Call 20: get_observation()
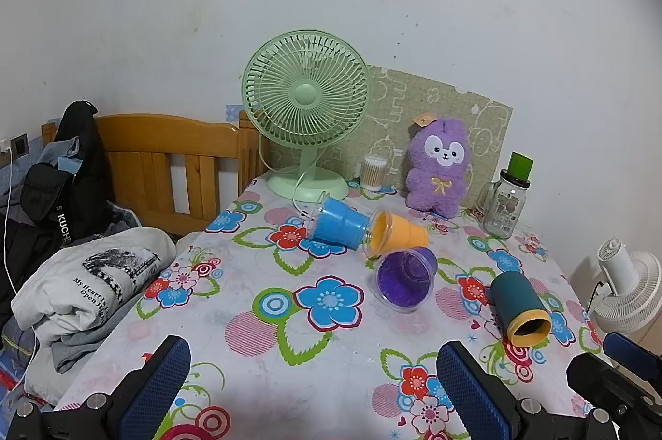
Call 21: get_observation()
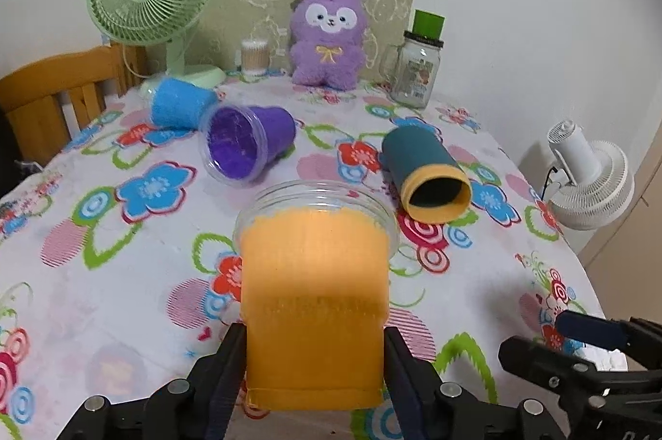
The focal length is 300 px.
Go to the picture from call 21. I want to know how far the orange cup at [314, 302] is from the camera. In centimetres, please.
About 9.8 cm

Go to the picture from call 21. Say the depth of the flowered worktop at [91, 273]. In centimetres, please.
About 19.0 cm

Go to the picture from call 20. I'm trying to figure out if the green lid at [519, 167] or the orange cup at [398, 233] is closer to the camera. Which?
The orange cup

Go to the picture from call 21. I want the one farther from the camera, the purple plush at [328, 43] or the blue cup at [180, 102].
The purple plush

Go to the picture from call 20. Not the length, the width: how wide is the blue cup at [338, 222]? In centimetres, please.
About 8.4 cm

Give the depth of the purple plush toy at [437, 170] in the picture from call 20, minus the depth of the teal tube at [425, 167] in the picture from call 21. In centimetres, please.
33.7 cm

